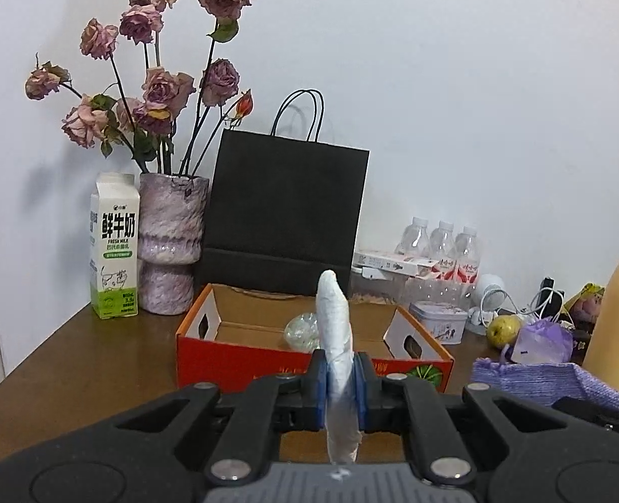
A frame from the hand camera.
Depth reading at the point at <162, 270>? A rough figure will do. Reply in plain English.
Answer: The camera is separated from the point at <162, 270> by 61 centimeters.
Roughly how far is the point at <82, 141> from the point at <316, 238> in the actual scene? A rough figure will do. Reply in plain English.
Answer: Taking depth into account, the point at <82, 141> and the point at <316, 238> are 41 centimeters apart.
Work out how far the point at <272, 352> is from the camera's viewpoint. A rough figure will do. Reply in plain English.
Answer: Judging by eye, the point at <272, 352> is 40 centimeters from the camera.
From where this photo was taken, how far away is the point at <316, 238>? A rough figure will do. Reply in plain English.
Answer: In this image, the depth of the point at <316, 238> is roughly 63 centimeters.
Does the camera see the point at <603, 109> at a greater distance than the point at <82, 141>? (yes/no)
Answer: yes
Give me the depth of the point at <303, 74>. A rough figure will do. Reply in plain English.
Answer: From where the picture was taken, the point at <303, 74> is about 69 centimeters away.
What is the distance between the point at <77, 70> and the point at <272, 352>, measured point to point? A rough figure will do. Reply in plain English.
Answer: The distance from the point at <77, 70> to the point at <272, 352> is 72 centimeters.
